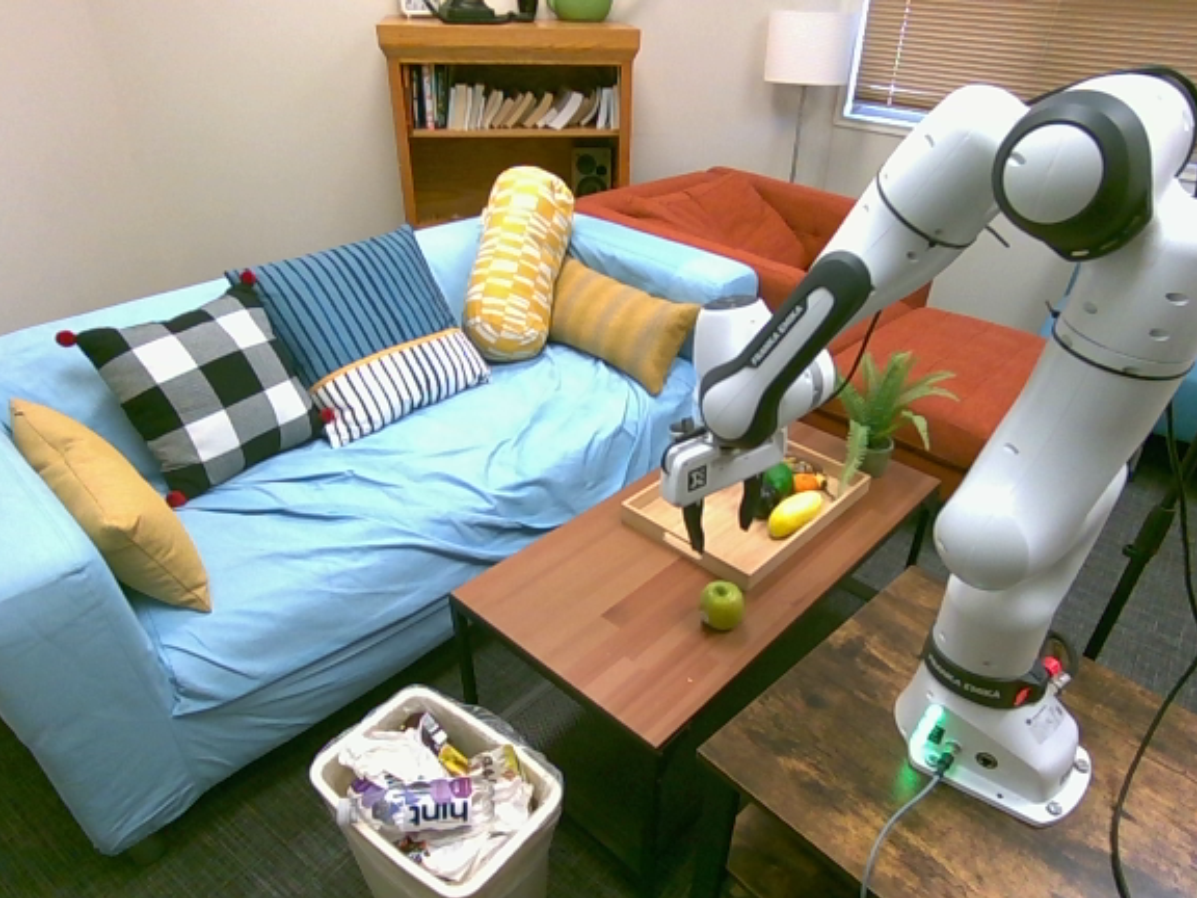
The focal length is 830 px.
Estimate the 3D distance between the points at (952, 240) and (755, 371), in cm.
22.1
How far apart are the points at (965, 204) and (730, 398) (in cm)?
28.9
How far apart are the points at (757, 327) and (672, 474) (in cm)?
21.2
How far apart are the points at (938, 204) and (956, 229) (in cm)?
3.4
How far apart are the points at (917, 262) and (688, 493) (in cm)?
41.6
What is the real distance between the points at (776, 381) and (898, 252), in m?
0.169
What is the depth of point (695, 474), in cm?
106.6
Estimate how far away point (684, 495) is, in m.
1.070
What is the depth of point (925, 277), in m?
0.787
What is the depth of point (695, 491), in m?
1.079
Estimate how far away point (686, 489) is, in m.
1.068
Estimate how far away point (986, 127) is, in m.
0.678
